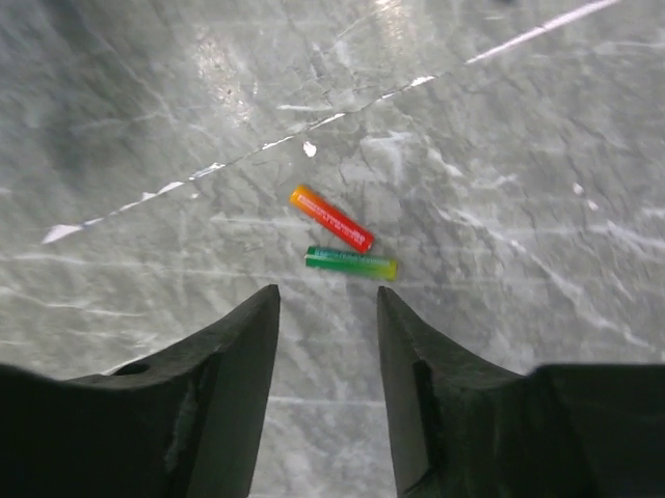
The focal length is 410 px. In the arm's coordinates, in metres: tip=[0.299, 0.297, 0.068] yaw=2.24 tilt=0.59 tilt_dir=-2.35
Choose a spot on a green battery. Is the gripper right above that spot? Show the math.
Green battery: at (375, 267)
Where the gripper would land: (338, 255)
Gap right in the picture ≈ 0.018 m
Gap up in the picture ≈ -0.005 m
Picture right, in the arm's axes = (cos(yaw), sin(yaw)) = (cos(2.24), sin(2.24)) = (-0.620, 0.784)
Picture up, in the arm's axes = (-sin(yaw), cos(yaw)) = (-0.784, -0.620)
Move = gap right · picture right + gap up · picture up = 0.018 · (-0.620, 0.784) + (-0.005) · (-0.784, -0.620) = (-0.007, 0.017) m
New position = tip + move = (0.299, 0.297) + (-0.007, 0.017) = (0.292, 0.314) m
Distance to move = √((-0.007)² + 0.017²) = 0.018 m
Lined up (within 0.02 m)? 0.018 < 0.02, so yes
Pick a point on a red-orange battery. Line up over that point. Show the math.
Red-orange battery: at (303, 197)
Where the gripper would land: (338, 255)
Gap right in the picture ≈ -0.016 m
Gap up in the picture ≈ 0.028 m
Picture right, in the arm's axes = (cos(yaw), sin(yaw)) = (cos(2.24), sin(2.24)) = (-0.620, 0.784)
Picture up, in the arm's axes = (-sin(yaw), cos(yaw)) = (-0.784, -0.620)
Move = gap right · picture right + gap up · picture up = -0.016 · (-0.620, 0.784) + 0.028 · (-0.784, -0.620) = (-0.012, -0.030) m
New position = tip + move = (0.299, 0.297) + (-0.012, -0.030) = (0.287, 0.267) m
Distance to move = √((-0.012)² + (-0.030)²) = 0.032 m
Lined up already (within 0.02 m)? 0.032 ≥ 0.02, so no
